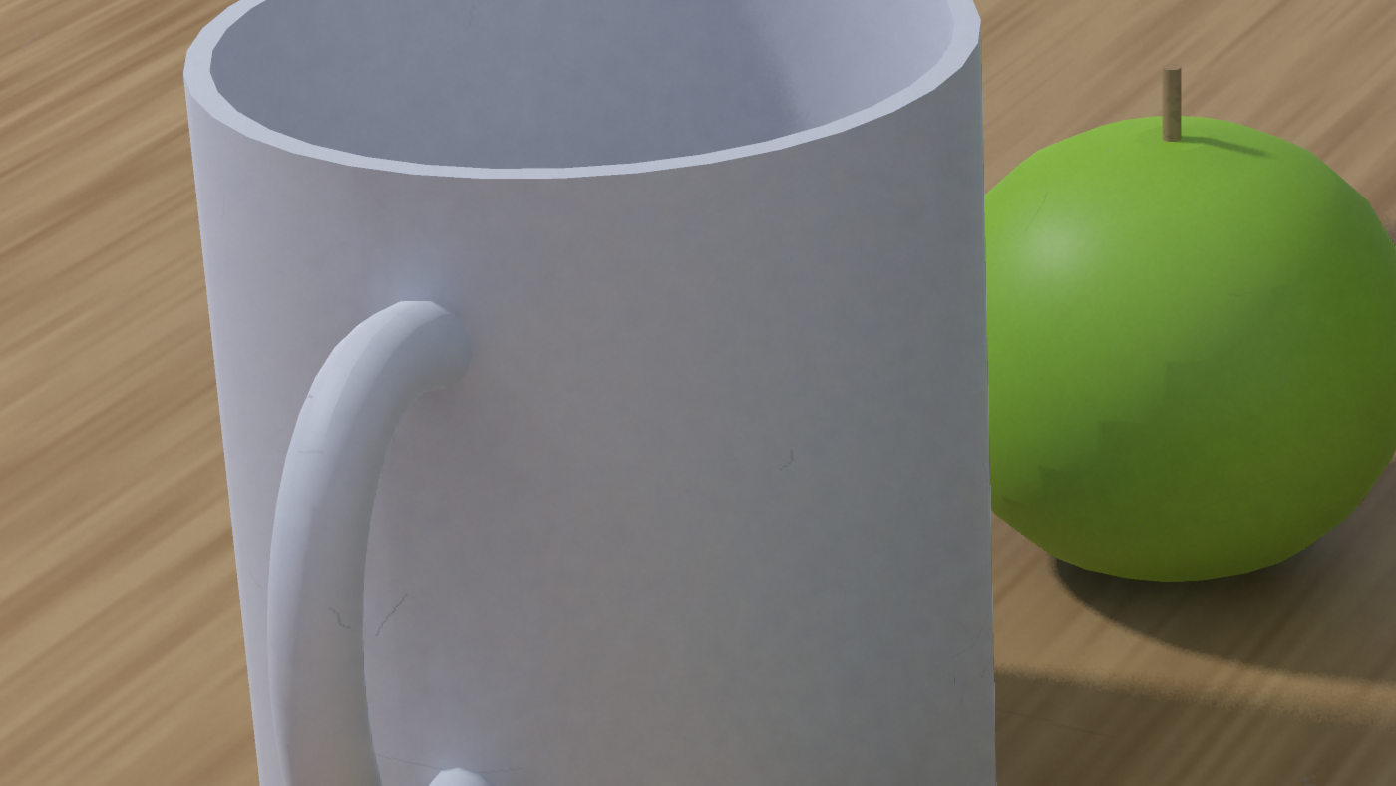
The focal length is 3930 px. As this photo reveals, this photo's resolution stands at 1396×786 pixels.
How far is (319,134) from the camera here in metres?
0.48

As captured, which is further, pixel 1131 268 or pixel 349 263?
pixel 1131 268

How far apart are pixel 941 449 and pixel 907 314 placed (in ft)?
0.07

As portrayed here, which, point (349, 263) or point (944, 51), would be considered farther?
point (944, 51)

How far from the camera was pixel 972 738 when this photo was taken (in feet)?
1.54

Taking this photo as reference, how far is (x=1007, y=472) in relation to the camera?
0.52 meters

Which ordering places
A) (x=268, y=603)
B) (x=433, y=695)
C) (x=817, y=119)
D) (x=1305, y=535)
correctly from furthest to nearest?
(x=1305, y=535) > (x=817, y=119) > (x=433, y=695) > (x=268, y=603)

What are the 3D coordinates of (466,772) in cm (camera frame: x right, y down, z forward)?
(-2.6, 4.3, 44.4)

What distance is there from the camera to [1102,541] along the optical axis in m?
0.52

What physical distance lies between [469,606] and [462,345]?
0.03 metres

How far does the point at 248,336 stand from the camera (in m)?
0.44

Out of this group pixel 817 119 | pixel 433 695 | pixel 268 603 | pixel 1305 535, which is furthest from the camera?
pixel 1305 535

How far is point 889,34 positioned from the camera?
1.566ft

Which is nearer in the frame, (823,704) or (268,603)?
(268,603)

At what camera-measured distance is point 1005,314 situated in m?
0.52

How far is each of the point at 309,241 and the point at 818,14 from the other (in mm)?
89

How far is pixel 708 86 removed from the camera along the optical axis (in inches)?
19.64

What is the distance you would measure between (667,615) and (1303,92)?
31.9 centimetres

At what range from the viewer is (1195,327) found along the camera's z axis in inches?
19.97

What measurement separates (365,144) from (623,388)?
0.275 feet

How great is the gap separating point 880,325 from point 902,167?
1.8 cm

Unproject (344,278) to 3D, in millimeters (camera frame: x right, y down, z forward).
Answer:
(-38, -12, 425)

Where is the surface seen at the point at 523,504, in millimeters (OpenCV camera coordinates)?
(-19, 12, 428)
